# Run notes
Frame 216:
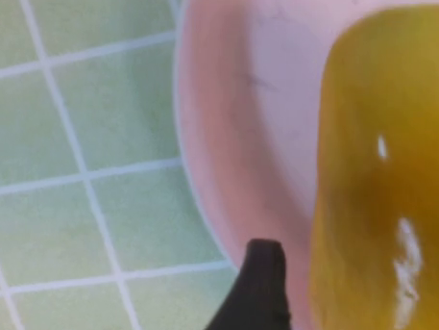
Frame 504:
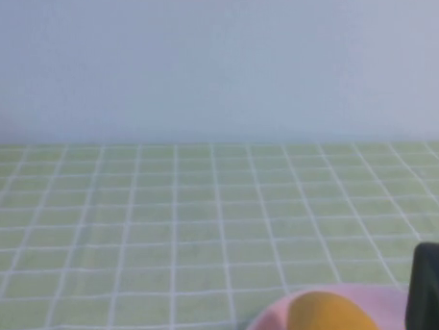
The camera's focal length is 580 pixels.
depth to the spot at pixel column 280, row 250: 557mm
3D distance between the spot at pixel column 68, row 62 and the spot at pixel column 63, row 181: 152mm
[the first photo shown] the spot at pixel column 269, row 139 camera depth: 185mm
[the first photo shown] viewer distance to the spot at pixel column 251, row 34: 175mm
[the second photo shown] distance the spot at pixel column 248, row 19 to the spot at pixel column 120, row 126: 223mm
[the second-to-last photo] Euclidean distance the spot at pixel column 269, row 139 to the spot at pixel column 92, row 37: 67mm
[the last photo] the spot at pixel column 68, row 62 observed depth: 738mm
